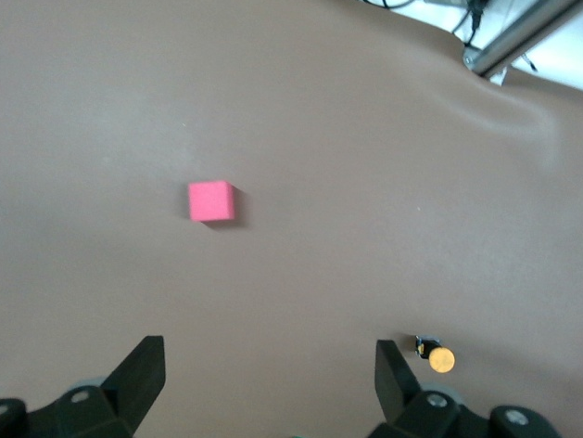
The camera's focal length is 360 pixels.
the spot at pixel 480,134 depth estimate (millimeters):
622
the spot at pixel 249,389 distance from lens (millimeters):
617
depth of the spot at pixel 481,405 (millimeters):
619
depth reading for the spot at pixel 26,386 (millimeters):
614
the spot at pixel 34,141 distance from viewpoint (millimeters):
620
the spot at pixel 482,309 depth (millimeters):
621
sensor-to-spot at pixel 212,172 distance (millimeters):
621
